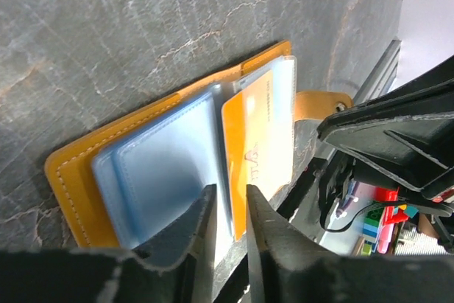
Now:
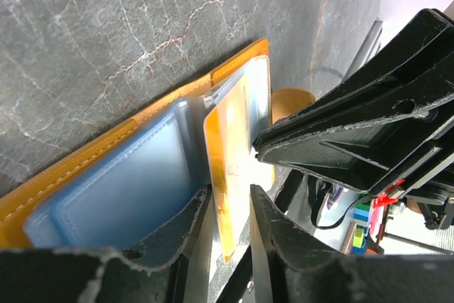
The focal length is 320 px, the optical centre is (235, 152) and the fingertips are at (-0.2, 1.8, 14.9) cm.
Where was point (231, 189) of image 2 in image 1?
[248, 173]
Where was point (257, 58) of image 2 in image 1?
[285, 57]
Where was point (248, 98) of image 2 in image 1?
[271, 92]
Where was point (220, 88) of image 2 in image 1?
[247, 77]
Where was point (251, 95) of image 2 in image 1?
[274, 90]
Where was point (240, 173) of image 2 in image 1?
[258, 161]
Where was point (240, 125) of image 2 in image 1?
[261, 117]
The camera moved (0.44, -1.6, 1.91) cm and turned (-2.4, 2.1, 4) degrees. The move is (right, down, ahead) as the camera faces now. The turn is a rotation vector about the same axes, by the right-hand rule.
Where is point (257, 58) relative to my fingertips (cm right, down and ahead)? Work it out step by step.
Match in image 1: (285, 57)
Lens distortion: small
With the camera's turn undone = (285, 57) rotated by (2.4, -2.1, -4) degrees = (266, 40)
Shift in y = 40 − 58 = -18 px
Pixels from centre = 40 − 152 = -112 px
Depth = (focal length × move down − pixels from centre × move ahead) ÷ shift = (320 × (-1.6) − (-112) × 1.91) ÷ (-18) = (-512 − (-213.92)) ÷ (-18) = -298.08 ÷ (-18) = 16.6 cm
Right of the camera = (x − centre x) × depth ÷ focal length = (257 − 235) × 16.6 ÷ 320 = 1.1 cm
Down from the camera = (y − centre y) × depth ÷ focal length = (58 − 152) × 16.6 ÷ 320 = -4.9 cm
From the fingertips = (right, down, depth) − fingertips = (1.1, -4.9, 16.6) − (-0.2, 1.8, 14.9) = (1.3, -6.7, 1.7) cm
Between the fingers? no
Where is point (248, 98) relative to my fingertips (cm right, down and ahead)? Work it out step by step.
Match in image 1: (271, 92)
Lens distortion: small
With the camera's turn undone = (271, 92) rotated by (2.4, -2.1, -4) degrees = (255, 76)
Shift in y = 76 − 98 = -22 px
Pixels from centre = 76 − 152 = -76 px
Depth = (focal length × move down − pixels from centre × move ahead) ÷ shift = (320 × (-1.6) − (-76) × 1.91) ÷ (-22) = (-512 − (-145.16)) ÷ (-22) = -366.84 ÷ (-22) = 16.7 cm
Right of the camera = (x − centre x) × depth ÷ focal length = (248 − 235) × 16.7 ÷ 320 = 0.7 cm
Down from the camera = (y − centre y) × depth ÷ focal length = (98 − 152) × 16.7 ÷ 320 = -2.8 cm
From the fingertips = (right, down, depth) − fingertips = (0.7, -2.8, 16.7) − (-0.2, 1.8, 14.9) = (0.9, -4.6, 1.8) cm
Between the fingers? no
